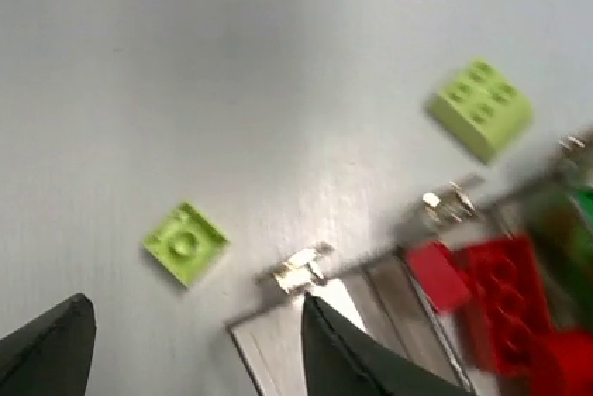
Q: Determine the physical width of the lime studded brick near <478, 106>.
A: 4.3 centimeters.
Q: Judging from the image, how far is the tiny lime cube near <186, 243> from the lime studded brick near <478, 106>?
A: 16.5 centimeters.
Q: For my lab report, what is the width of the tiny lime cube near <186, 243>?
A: 3.2 centimeters.
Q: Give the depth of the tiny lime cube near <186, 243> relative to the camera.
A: 28.1 centimeters.
